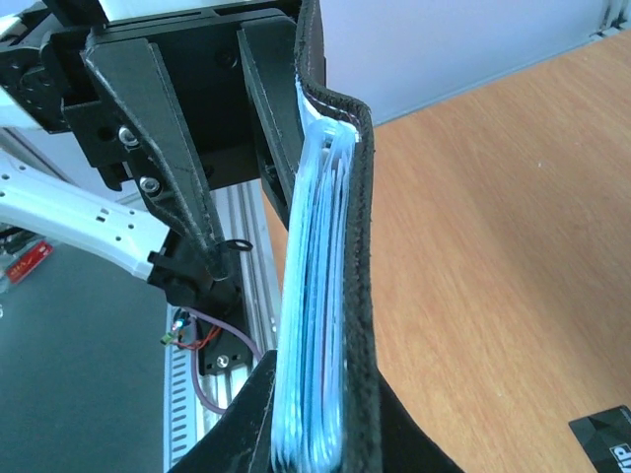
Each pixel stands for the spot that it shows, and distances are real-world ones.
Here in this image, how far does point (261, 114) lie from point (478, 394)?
1.245 ft

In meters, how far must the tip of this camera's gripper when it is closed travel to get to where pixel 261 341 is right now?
0.42

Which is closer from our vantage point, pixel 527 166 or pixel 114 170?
pixel 114 170

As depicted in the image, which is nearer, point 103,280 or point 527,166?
point 527,166

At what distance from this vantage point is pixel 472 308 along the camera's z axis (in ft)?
1.44

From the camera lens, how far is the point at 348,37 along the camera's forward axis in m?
0.62

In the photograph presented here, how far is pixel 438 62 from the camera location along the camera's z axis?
2.240 feet

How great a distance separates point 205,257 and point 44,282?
0.74 meters

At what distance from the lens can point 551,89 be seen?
0.60 metres

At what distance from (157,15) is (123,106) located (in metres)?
0.06

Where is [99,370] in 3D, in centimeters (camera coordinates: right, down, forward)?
(-29.9, 19.1, 53.7)

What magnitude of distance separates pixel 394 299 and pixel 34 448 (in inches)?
19.72

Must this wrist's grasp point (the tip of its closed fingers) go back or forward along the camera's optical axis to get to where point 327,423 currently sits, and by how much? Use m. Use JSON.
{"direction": "back", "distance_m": 0.040}

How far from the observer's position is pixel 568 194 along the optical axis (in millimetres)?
487

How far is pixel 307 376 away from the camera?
0.06 meters

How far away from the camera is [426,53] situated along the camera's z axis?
0.67 m

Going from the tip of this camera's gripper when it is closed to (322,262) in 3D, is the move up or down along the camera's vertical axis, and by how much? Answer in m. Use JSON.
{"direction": "up", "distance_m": 0.029}

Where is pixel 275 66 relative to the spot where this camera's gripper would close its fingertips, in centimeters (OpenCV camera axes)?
(-1.3, -8.8, 2.9)

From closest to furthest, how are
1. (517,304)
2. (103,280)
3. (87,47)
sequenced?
(87,47) < (517,304) < (103,280)

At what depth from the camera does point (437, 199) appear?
0.54 m

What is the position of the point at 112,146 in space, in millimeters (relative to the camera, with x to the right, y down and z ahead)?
(-72, -31, 138)

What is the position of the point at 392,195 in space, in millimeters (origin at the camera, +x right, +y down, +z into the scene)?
(118, -56, 571)

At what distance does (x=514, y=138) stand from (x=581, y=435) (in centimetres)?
39.5

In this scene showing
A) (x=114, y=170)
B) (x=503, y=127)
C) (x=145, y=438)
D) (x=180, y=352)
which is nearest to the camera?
(x=114, y=170)

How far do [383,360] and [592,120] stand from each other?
45.1cm

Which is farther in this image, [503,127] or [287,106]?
[503,127]

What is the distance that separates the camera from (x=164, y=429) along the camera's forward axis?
1.506 ft
